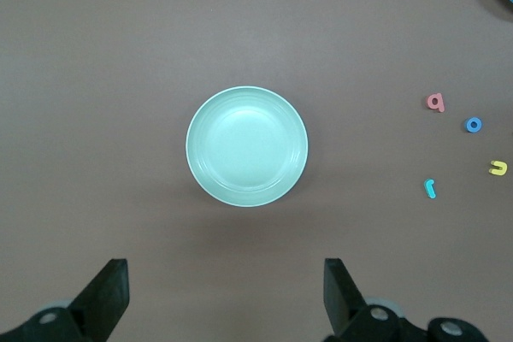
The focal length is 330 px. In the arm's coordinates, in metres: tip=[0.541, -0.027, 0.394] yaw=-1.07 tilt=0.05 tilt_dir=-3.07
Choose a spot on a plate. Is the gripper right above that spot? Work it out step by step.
Plate: at (246, 136)
Where the gripper would land: (246, 146)
Gap right in the picture: about -0.001 m
Gap up in the picture: about 0.017 m
Picture right, in the arm's axes = (cos(yaw), sin(yaw)) = (cos(-1.07), sin(-1.07)) = (0.480, -0.877)
Picture up, in the arm's axes = (-sin(yaw), cos(yaw)) = (0.877, 0.480)
Move = gap right * picture right + gap up * picture up = -0.001 * (0.480, -0.877) + 0.017 * (0.877, 0.480) = (0.014, 0.009) m
Target = tip + move = (0.541, -0.027) + (0.014, 0.009) = (0.555, -0.018) m
Length of the move = sqrt(0.014^2 + 0.009^2) = 0.017 m
Lined up (within 0.02 m)? 0.017 < 0.02, so yes
